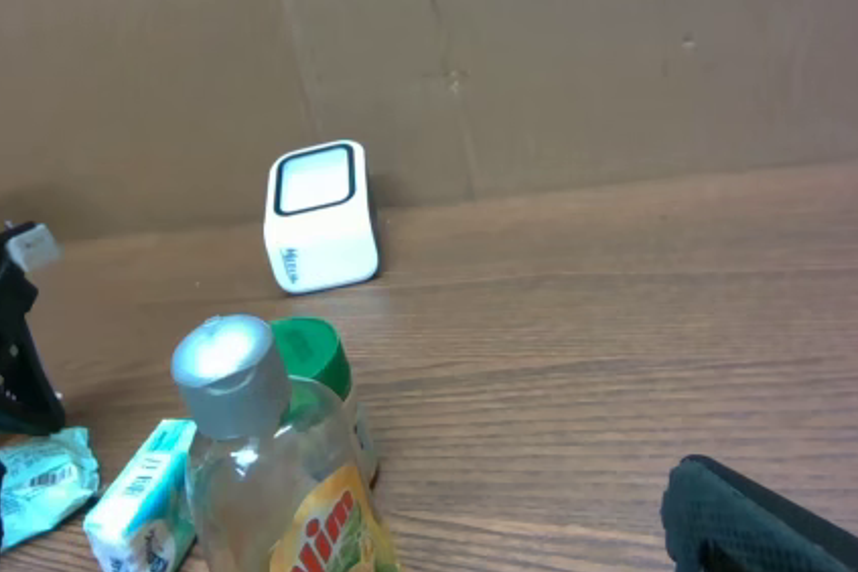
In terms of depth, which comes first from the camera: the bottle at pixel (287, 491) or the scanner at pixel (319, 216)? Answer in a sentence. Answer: Of the bottle at pixel (287, 491) and the scanner at pixel (319, 216), the lower depth value goes to the bottle.
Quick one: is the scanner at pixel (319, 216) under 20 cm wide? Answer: Yes.
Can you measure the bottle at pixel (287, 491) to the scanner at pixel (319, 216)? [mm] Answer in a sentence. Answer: The direct distance between the bottle at pixel (287, 491) and the scanner at pixel (319, 216) works out to 354 mm.
